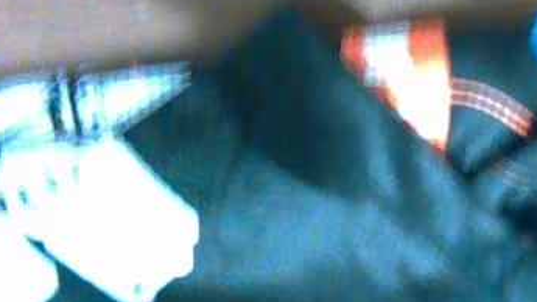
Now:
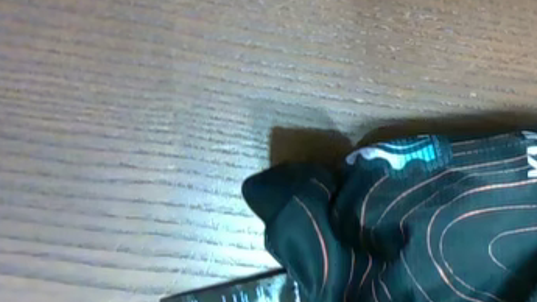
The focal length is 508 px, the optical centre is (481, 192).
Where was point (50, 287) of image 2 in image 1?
out of view
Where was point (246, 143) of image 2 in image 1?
out of view
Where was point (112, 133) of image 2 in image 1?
out of view
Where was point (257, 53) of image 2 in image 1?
out of view
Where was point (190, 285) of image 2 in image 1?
out of view
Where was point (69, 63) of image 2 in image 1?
out of view
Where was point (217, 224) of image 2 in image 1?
out of view
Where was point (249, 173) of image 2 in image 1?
out of view
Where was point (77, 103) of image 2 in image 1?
out of view
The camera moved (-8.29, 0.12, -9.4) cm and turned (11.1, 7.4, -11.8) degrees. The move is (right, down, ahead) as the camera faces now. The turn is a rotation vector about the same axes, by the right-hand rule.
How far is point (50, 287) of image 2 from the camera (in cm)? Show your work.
In image 1: out of view, so can't triangulate
Estimated depth ≈ 19.6 cm
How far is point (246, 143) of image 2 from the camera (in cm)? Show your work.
In image 1: out of view, so can't triangulate
Estimated depth ≈ 19.6 cm
